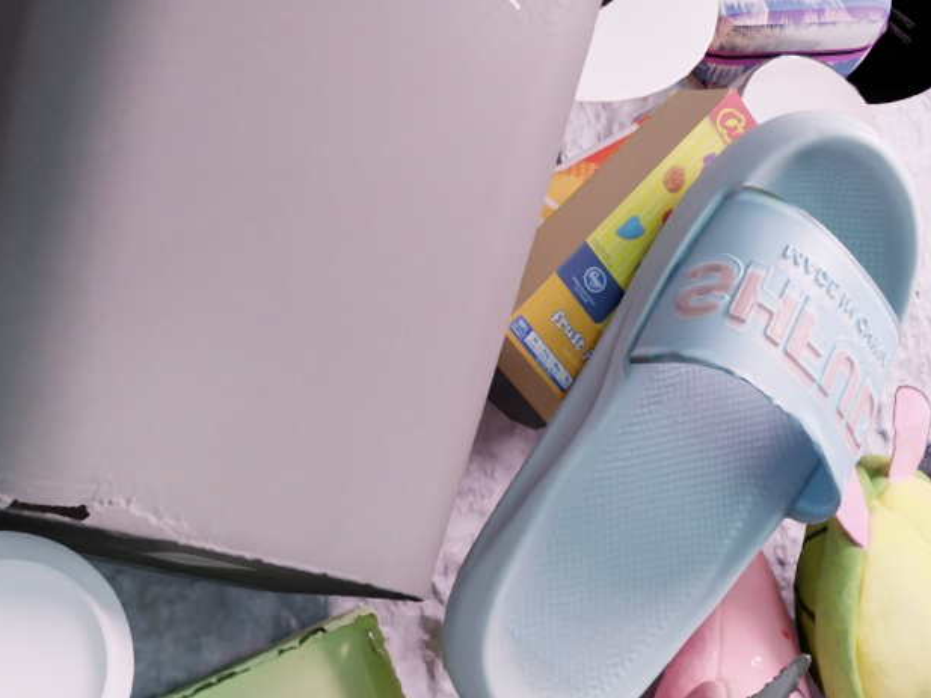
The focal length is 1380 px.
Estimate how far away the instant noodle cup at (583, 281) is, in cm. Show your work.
Edge pixels: (690, 95), (502, 412)
Real size ≈ 16.0 cm
Apparent size = √((690 − 502)² + (412 − 95)²) = 369 px
Distance = focal length × real size ÷ apparent size = 1380 × 16.0 ÷ 369 = 59.8 cm
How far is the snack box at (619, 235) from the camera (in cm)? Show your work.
Edge pixels: (723, 89), (499, 410)
Real size ≈ 14.8 cm
Apparent size = √((723 − 499)² + (410 − 89)²) = 391 px
Distance = focal length × real size ÷ apparent size = 1380 × 14.8 ÷ 391 = 52.2 cm
